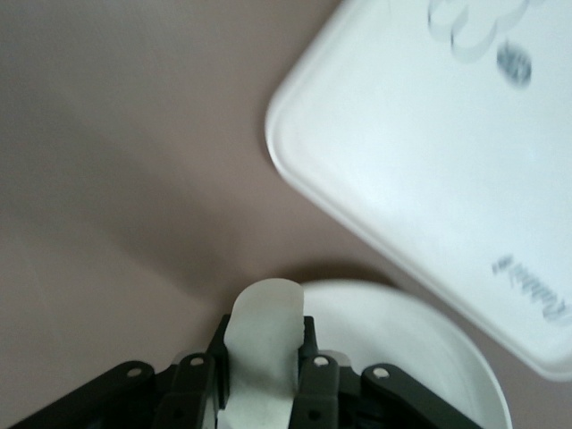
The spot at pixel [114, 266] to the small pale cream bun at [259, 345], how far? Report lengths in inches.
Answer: That's roughly 5.3 in.
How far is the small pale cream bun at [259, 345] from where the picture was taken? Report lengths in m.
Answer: About 0.124 m from the camera.
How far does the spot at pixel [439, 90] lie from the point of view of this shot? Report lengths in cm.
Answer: Roughly 20.7 cm.
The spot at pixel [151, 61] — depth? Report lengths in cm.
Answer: Looks like 19.1 cm.
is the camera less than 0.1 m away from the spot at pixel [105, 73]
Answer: nope
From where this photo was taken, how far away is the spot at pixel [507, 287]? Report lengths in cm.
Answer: I'd say 24.3 cm.
